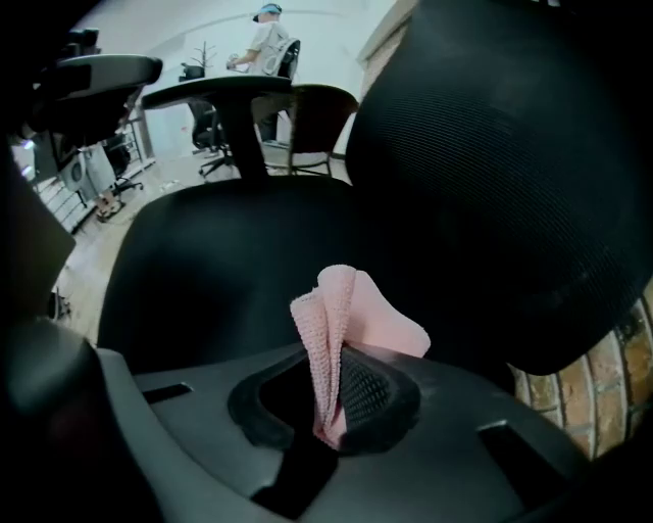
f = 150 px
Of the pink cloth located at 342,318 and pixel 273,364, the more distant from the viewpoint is the pink cloth located at 342,318.
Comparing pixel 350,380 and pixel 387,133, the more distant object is pixel 387,133.
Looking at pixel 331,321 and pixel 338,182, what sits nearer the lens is pixel 331,321.
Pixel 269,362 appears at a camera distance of 2.7 in.
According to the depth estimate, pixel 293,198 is 10.2 in from the camera.
